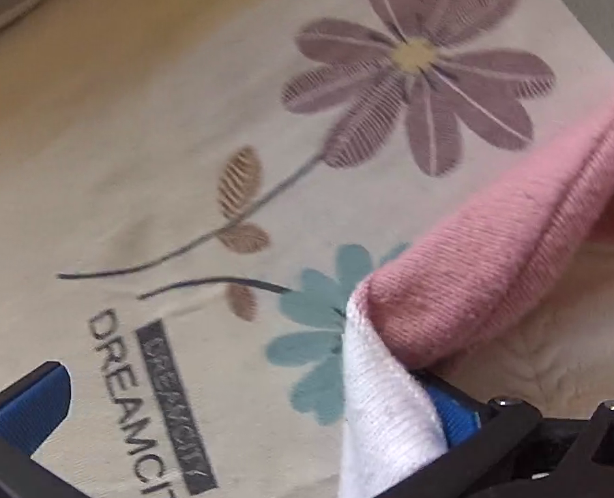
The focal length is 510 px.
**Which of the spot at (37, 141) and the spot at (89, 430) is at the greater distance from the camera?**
The spot at (37, 141)

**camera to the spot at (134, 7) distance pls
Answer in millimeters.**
246 millimetres

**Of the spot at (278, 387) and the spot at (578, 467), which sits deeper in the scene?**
The spot at (278, 387)

